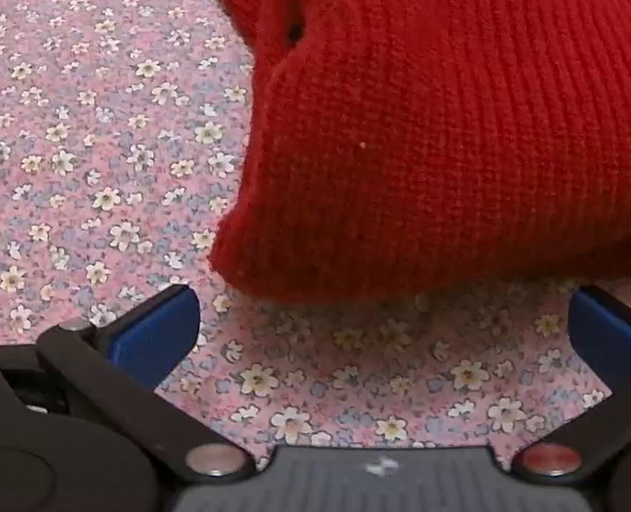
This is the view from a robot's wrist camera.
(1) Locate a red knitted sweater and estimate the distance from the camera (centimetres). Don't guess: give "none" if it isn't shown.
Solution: 507,77, 14.7 centimetres
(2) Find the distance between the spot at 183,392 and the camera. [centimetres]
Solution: 19.9 centimetres
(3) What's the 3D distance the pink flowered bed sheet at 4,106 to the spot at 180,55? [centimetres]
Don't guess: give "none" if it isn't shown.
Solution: 10.0 centimetres
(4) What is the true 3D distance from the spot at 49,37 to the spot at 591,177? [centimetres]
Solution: 28.1 centimetres
